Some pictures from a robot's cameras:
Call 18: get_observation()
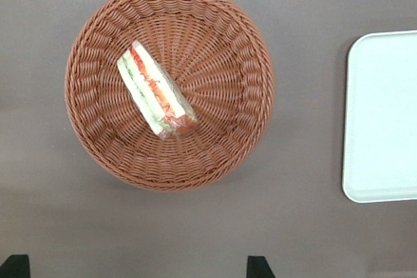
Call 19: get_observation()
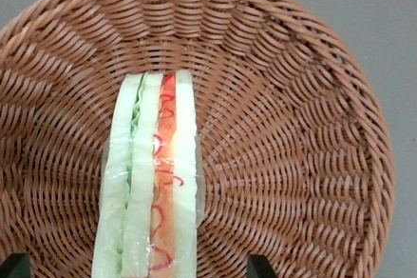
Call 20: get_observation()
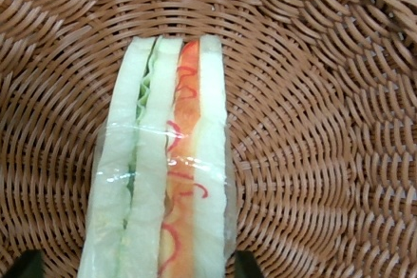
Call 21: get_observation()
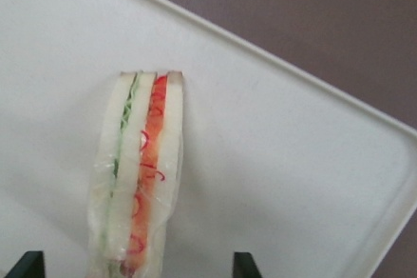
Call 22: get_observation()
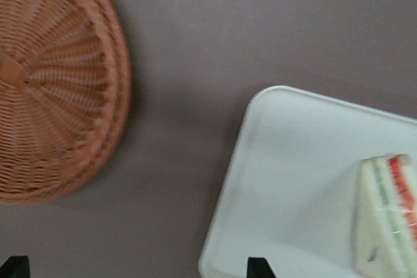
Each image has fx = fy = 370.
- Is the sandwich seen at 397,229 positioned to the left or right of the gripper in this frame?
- right
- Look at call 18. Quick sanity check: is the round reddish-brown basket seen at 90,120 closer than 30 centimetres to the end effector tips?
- no
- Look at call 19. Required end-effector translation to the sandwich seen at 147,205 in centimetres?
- 0.2 centimetres to the right, 1.7 centimetres up, 2.5 centimetres forward
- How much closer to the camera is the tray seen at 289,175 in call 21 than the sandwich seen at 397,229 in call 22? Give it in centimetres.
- 8.6 centimetres
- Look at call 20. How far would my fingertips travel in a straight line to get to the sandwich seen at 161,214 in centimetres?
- 4.3 centimetres
